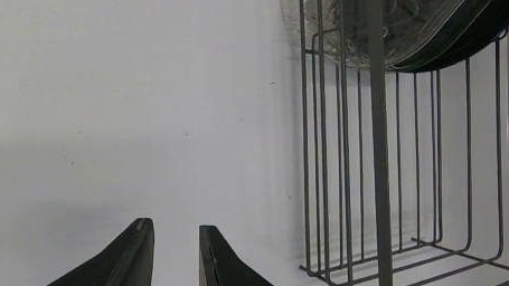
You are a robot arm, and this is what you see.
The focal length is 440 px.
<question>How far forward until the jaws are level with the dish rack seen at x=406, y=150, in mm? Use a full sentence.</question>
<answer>In the gripper's forward direction, the gap from the tips to the dish rack seen at x=406, y=150 measures 251 millimeters.</answer>
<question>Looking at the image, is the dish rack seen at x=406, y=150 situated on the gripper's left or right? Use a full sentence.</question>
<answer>To center on the dish rack seen at x=406, y=150, the arm must translate right.</answer>
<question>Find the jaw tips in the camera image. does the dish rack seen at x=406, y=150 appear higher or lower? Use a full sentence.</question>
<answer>The dish rack seen at x=406, y=150 is higher in the camera image.</answer>
